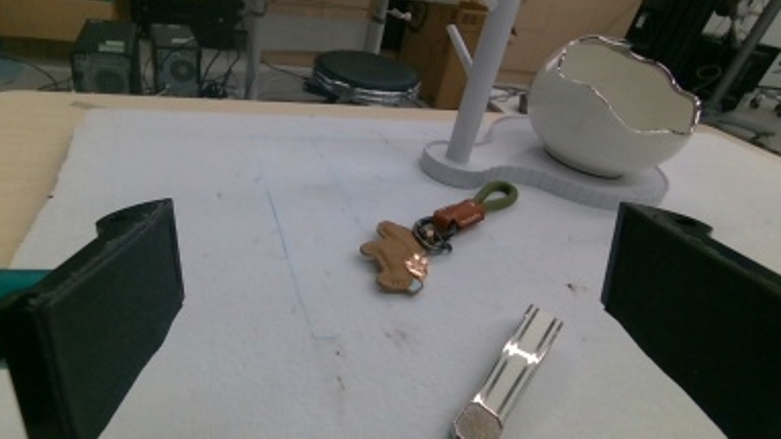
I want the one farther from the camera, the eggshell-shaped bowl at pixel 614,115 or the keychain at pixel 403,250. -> eggshell-shaped bowl
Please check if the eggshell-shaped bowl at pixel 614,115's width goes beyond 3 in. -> Yes.
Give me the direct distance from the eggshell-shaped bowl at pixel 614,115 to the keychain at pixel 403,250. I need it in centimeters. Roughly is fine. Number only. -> 21
